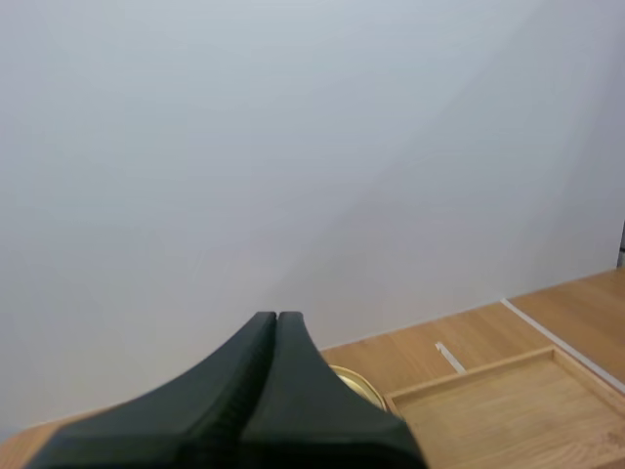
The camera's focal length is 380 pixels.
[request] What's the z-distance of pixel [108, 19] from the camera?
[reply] 39.4cm.
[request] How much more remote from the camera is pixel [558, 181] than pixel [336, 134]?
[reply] 11.9cm.
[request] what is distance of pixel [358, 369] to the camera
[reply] 58.0cm.
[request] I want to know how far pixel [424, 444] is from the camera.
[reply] 44.0cm.
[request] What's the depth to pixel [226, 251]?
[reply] 53.3cm.
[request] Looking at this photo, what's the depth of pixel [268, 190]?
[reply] 51.4cm.
